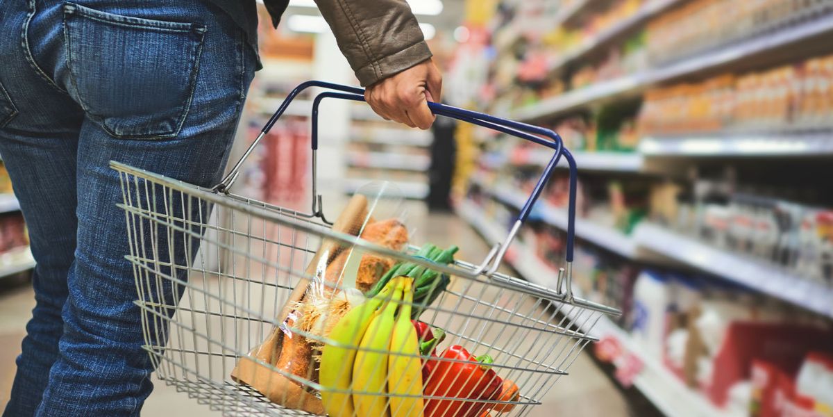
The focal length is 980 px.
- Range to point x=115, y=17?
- It's roughly 853 mm from the lens.
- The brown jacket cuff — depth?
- The brown jacket cuff sits about 888 mm away.
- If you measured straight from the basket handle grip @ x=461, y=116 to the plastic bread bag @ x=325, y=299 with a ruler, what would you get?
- Around 211 mm, point to point.
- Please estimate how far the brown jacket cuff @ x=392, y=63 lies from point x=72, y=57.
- Just about 281 mm.
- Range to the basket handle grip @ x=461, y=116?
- I'd say 899 mm.
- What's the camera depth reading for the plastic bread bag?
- I'd estimate 913 mm.
